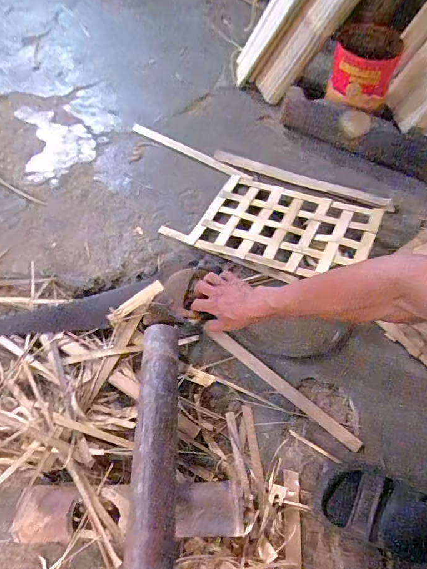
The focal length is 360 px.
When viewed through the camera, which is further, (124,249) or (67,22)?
(67,22)

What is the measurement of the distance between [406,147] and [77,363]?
82.0 cm

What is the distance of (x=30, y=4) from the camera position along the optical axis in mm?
1328

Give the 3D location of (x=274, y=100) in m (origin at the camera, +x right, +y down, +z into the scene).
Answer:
(0.167, -0.467, 1.037)

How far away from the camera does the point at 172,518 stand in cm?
40.3

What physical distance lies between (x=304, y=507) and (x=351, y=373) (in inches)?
9.61

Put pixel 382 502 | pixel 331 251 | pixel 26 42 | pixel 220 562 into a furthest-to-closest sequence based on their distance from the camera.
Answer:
1. pixel 26 42
2. pixel 331 251
3. pixel 382 502
4. pixel 220 562

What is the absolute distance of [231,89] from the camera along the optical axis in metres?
1.042

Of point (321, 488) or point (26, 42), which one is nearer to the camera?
point (321, 488)

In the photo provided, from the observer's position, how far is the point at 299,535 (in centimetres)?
46.4

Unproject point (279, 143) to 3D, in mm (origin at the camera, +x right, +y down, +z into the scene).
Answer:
(166, -331, 942)

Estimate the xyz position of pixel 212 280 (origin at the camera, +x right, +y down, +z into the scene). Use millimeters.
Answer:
(2, -1, 640)

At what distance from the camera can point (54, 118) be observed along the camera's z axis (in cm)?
102.1

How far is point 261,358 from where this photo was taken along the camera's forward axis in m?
0.624

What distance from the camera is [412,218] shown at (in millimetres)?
810

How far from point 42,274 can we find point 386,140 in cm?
78.3

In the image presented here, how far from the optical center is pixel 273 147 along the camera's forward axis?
0.951 meters

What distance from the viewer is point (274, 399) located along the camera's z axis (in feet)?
1.923

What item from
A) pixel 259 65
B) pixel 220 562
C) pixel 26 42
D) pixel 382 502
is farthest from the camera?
pixel 26 42

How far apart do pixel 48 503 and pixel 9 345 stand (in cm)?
29.3

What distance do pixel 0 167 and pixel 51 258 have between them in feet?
0.962

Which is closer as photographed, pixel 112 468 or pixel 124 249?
pixel 112 468

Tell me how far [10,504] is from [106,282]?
41.2 cm
